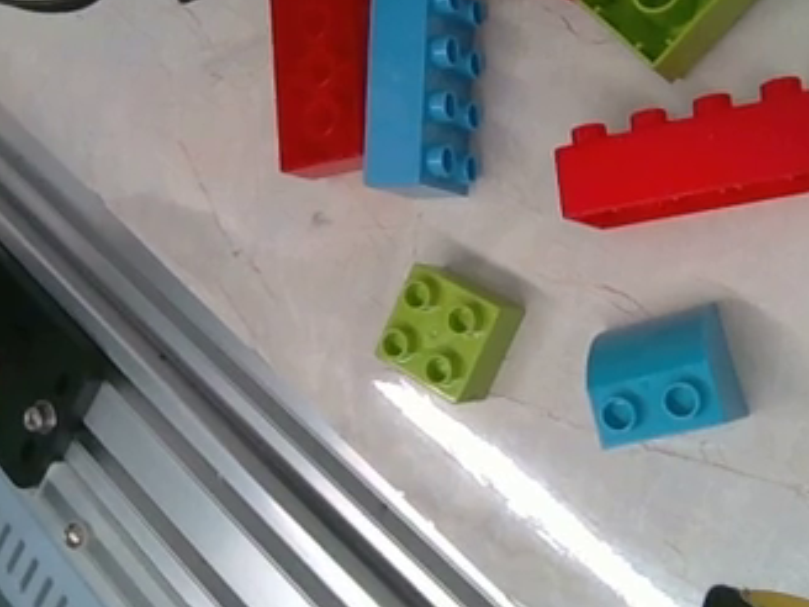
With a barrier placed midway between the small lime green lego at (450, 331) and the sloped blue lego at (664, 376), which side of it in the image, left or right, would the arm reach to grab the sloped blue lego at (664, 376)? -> right
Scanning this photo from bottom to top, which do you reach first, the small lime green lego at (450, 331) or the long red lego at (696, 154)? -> the small lime green lego
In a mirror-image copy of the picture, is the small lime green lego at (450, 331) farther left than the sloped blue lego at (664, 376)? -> no
